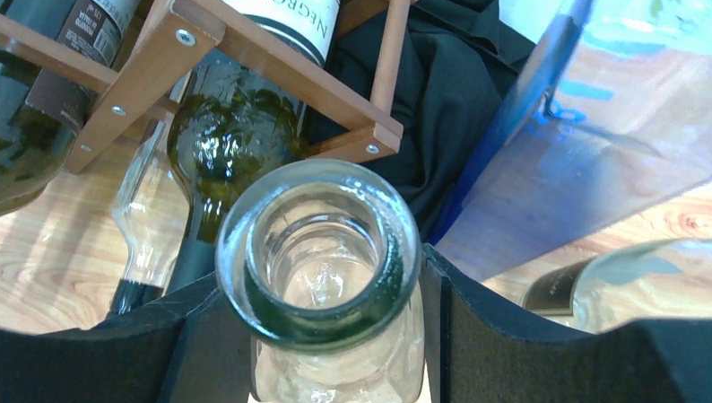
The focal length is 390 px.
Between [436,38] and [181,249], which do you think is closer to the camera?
[181,249]

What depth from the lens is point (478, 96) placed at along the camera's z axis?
286 millimetres

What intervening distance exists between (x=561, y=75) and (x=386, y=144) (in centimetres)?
10.5

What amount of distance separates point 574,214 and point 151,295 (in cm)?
26.1

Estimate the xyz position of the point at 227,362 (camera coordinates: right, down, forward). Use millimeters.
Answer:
(-32, 40, 96)

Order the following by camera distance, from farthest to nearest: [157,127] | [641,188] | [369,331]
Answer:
[157,127], [641,188], [369,331]

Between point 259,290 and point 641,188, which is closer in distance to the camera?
point 259,290

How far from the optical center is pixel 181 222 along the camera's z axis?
0.902 ft

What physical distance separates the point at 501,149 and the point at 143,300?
24.5 centimetres

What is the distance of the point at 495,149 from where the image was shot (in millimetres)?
163

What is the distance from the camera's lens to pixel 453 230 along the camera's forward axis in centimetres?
25.2

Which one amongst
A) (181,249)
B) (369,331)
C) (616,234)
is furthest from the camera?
(616,234)

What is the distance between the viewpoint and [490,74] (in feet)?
1.075

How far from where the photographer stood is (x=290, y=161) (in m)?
0.205

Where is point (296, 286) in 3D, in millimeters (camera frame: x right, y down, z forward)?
(-18, 26, 118)

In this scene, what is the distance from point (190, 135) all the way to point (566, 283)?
245 millimetres

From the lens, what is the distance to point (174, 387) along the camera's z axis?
6.9 cm

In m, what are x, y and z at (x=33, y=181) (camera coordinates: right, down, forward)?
(-0.192, -0.012, 0.228)

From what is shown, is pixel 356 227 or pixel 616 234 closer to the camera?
pixel 356 227

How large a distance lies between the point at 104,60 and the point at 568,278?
338 millimetres

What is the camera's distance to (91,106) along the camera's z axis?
0.821ft

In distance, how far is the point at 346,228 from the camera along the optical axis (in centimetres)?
11.0

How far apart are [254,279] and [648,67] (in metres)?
0.111
